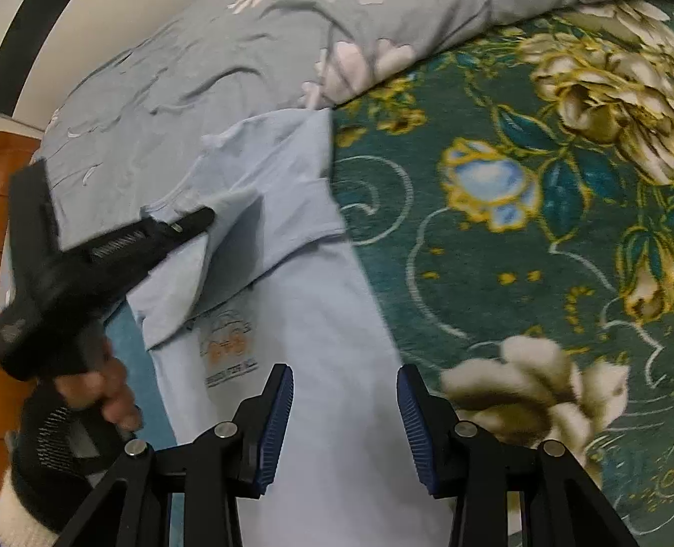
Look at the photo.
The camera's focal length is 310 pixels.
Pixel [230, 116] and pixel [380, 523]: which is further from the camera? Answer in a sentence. It would be pixel [230, 116].
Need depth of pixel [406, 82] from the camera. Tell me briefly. Around 24.8 cm.
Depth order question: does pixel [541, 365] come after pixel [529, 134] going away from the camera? No
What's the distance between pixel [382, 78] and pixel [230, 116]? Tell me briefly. ~17.3 cm
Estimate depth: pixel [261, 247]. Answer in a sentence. Its depth is about 29.0 cm.
